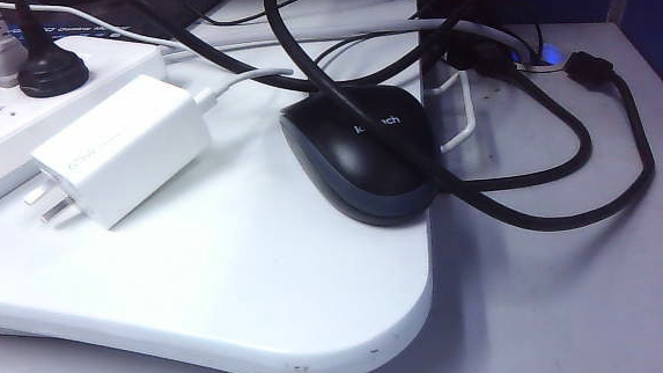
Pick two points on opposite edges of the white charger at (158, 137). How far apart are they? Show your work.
True size: about 4.9 cm
Edge pixels: (119, 89), (183, 167)
Size in pixels = sqrt((183 - 119)^2 + (167 - 89)^2) = 101 px
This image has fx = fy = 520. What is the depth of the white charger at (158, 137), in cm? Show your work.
Distance = focal length * true size / size in pixels = 520 * 4.9 / 101 = 25.2 cm
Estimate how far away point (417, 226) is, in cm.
22.8
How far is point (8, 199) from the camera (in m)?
0.270
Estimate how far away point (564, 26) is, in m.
0.555
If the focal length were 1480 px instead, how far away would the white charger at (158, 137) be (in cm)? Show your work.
Distance = focal length * true size / size in pixels = 1480 * 4.9 / 101 = 71.8 cm
